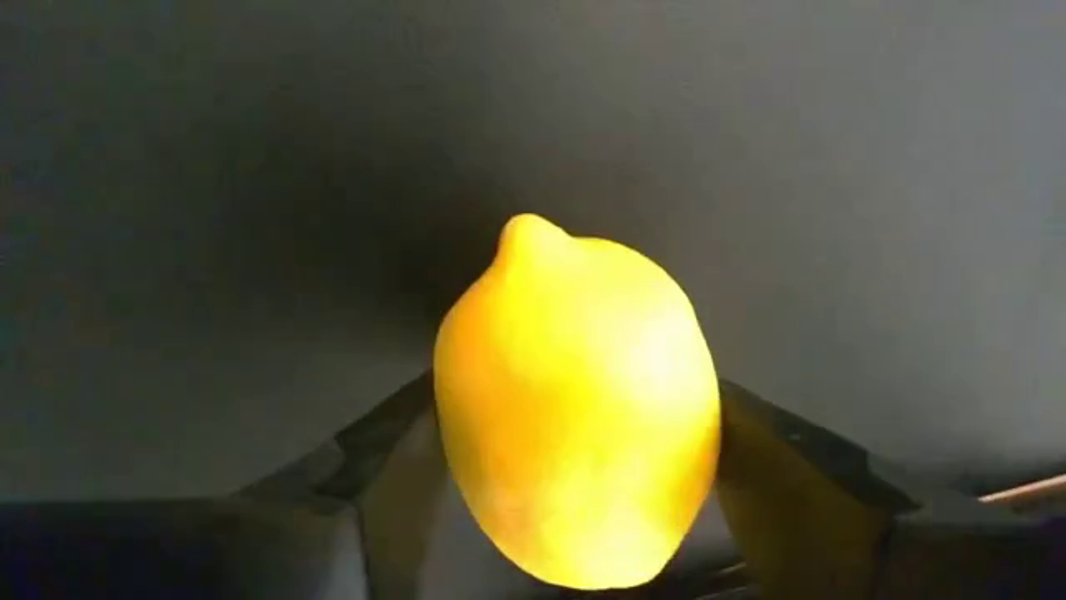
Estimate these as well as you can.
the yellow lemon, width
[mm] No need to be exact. Roughly 53 mm
